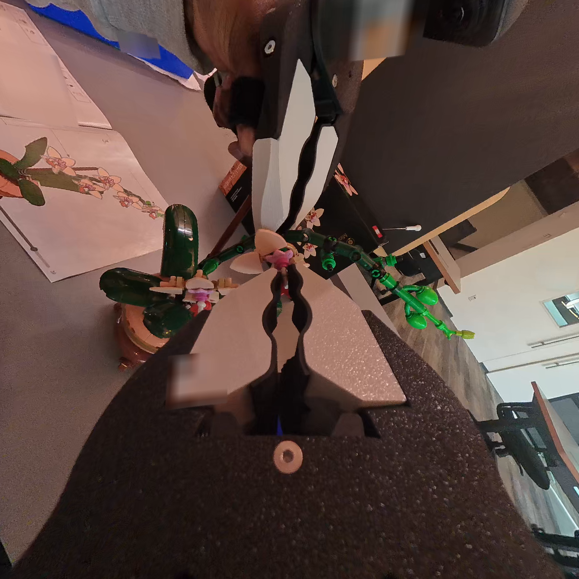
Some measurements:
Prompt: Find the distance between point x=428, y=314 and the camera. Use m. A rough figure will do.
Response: approximately 0.13 metres

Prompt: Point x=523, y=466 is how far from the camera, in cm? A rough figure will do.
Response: approximately 200 centimetres

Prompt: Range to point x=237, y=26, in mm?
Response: approximately 133 millimetres

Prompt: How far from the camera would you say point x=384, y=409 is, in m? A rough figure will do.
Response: approximately 0.06 metres

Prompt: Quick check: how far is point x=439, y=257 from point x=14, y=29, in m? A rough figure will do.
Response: approximately 1.86 metres

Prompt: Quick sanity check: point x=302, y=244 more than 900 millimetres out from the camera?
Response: no

